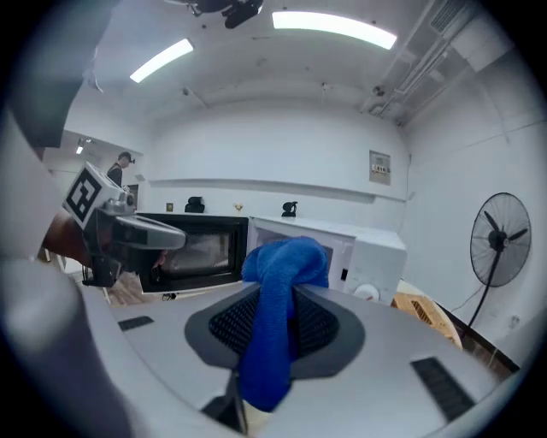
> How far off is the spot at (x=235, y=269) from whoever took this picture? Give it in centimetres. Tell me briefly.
Seen from the camera, the spot at (x=235, y=269) lies at a depth of 42.6 cm.
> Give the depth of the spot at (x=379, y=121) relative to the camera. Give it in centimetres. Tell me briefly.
The spot at (x=379, y=121) sits 166.1 cm from the camera.
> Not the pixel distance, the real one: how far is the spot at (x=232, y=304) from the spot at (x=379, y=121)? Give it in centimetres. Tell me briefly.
The spot at (x=232, y=304) and the spot at (x=379, y=121) sit about 313.7 cm from each other.
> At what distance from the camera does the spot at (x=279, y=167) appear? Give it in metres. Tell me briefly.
In this image, the depth of the spot at (x=279, y=167) is roughly 1.976 m.
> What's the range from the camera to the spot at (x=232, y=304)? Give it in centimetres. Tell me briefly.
Looking through the camera, the spot at (x=232, y=304) is about 6.7 cm away.
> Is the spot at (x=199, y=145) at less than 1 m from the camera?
no
